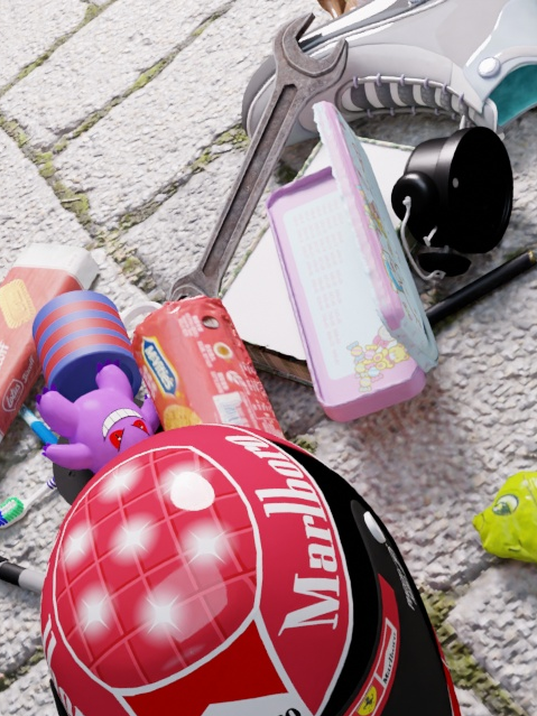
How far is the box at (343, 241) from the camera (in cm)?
69.9
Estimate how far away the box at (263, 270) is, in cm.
79.2
